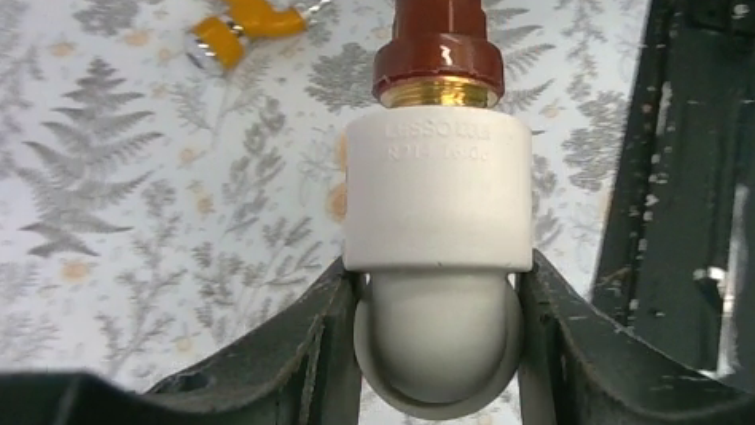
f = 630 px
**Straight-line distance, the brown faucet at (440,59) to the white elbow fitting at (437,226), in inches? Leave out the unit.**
1.3

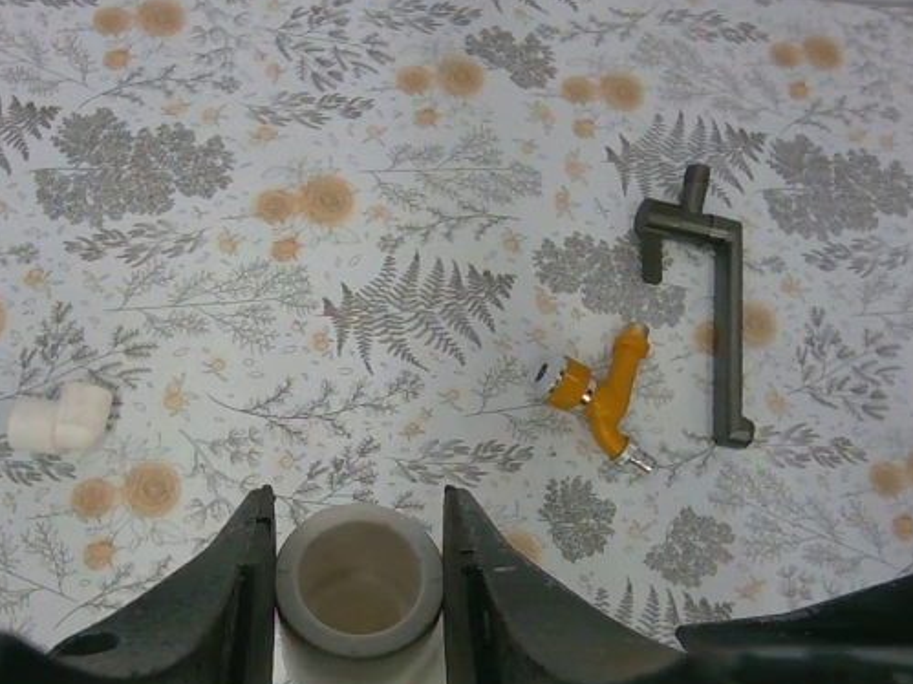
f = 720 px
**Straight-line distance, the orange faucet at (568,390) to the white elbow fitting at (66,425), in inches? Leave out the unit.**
13.7

